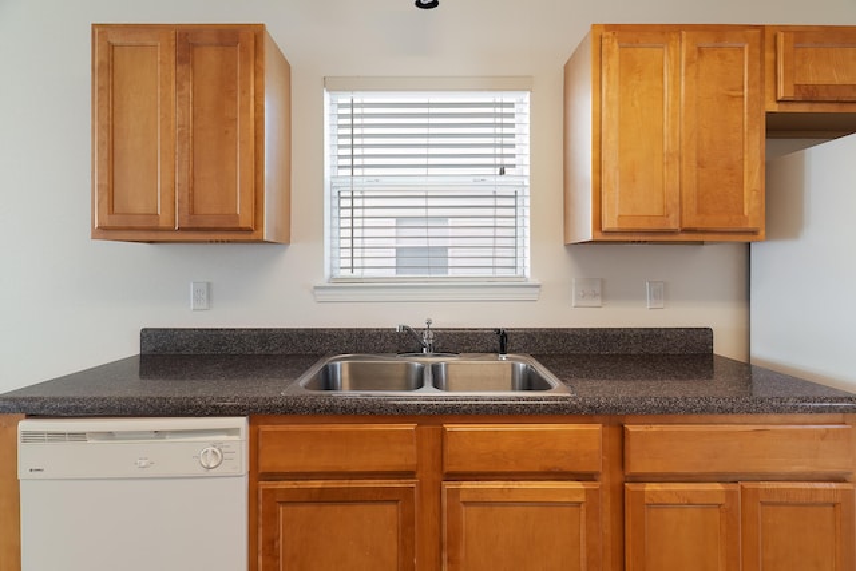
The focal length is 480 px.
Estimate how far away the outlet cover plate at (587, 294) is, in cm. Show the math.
Edge pixels: (572, 292), (602, 292)
Physical size ~ 12.9 cm
Size in the image = 602 - 572 = 30 px
Depth = focal length * physical size / size in the image = 480 * 12.9 / 30 = 206.4 cm
